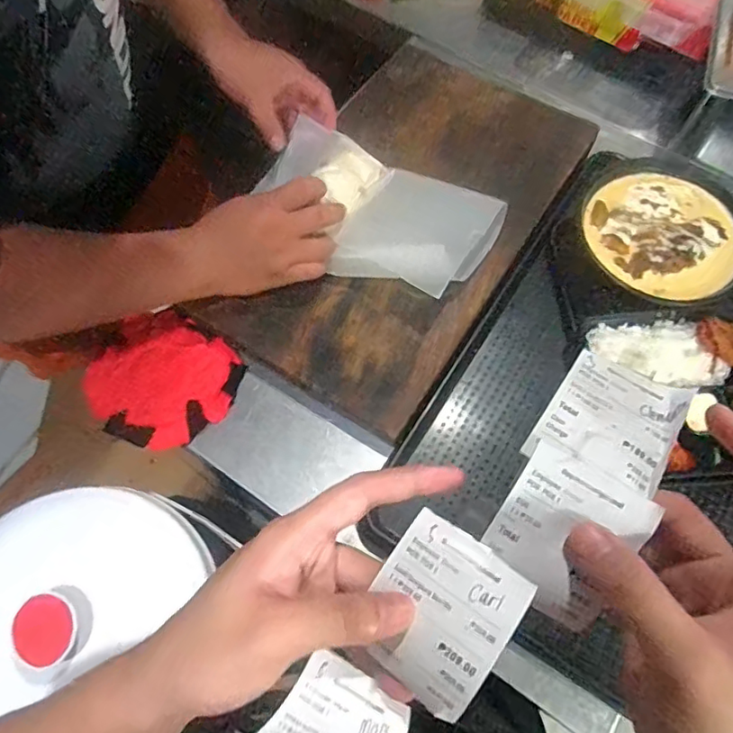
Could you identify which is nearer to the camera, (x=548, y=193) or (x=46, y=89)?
(x=46, y=89)

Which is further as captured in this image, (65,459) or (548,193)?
(65,459)

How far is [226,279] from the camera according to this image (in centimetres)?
59.5

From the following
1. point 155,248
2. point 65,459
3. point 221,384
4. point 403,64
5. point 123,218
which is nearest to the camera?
point 155,248

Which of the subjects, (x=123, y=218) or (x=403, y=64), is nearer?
(x=123, y=218)

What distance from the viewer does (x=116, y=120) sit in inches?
25.99

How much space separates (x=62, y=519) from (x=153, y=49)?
0.527 metres

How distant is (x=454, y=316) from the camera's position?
64.6 centimetres

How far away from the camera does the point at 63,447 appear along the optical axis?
146.2cm

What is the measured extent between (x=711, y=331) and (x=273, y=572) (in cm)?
58.0

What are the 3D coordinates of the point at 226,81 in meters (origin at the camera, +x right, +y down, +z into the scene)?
(-0.163, -0.331, 0.667)

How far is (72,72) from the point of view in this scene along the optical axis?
581 mm

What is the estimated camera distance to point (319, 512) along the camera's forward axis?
0.241 metres

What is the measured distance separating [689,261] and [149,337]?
613mm

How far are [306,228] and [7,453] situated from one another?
4.107 feet

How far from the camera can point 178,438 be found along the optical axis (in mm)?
634

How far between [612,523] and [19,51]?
2.058 ft

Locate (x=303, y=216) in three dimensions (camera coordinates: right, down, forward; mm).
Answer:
(-66, -157, 601)

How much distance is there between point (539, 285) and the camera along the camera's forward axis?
0.698 meters

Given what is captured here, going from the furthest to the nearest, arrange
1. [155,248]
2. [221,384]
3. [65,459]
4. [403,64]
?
[65,459] → [403,64] → [221,384] → [155,248]

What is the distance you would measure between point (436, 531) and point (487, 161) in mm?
611

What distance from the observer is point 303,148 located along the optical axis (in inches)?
28.00

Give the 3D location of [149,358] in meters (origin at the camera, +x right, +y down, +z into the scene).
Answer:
(-0.251, -0.009, 0.661)
